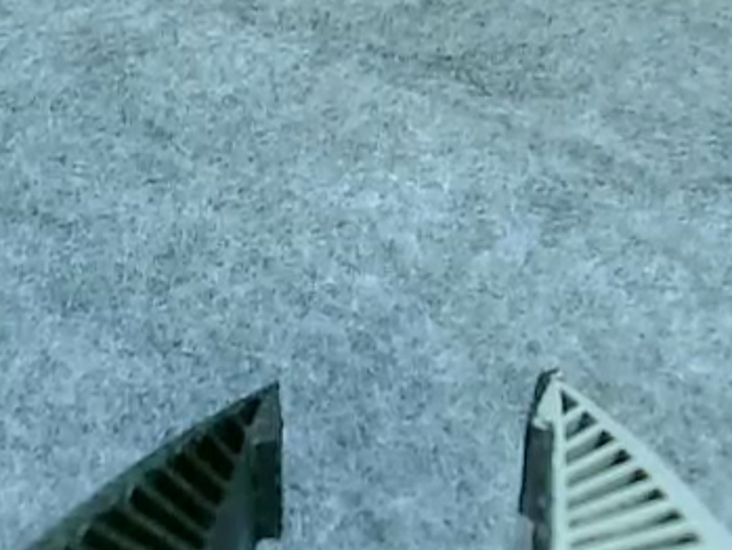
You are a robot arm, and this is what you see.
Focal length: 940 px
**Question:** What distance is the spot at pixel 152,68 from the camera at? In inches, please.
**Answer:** 8.4 inches

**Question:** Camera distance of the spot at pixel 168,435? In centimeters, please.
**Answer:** 17.2 centimeters

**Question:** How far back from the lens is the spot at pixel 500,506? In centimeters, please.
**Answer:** 16.0 centimeters

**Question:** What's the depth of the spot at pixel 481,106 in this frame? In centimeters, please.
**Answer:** 19.7 centimeters

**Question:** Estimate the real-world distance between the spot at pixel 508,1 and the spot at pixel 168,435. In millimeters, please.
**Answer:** 118 millimeters

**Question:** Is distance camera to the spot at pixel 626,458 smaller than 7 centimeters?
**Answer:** No

